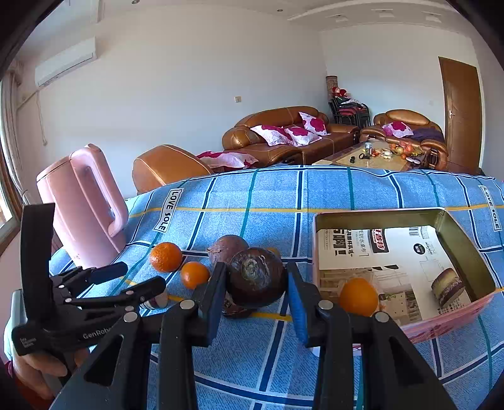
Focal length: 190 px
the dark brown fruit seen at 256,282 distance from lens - 10.5cm
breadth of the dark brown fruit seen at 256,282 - 3.5cm
